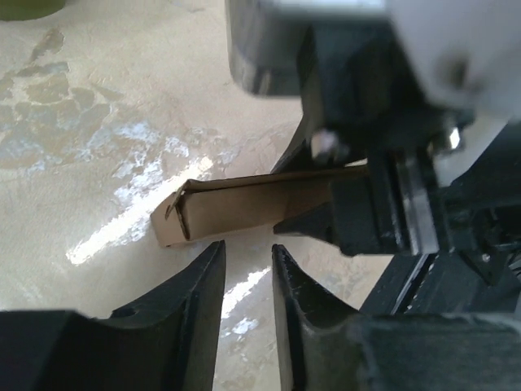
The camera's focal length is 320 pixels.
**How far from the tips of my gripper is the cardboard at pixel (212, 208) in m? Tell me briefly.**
That's about 0.032 m.

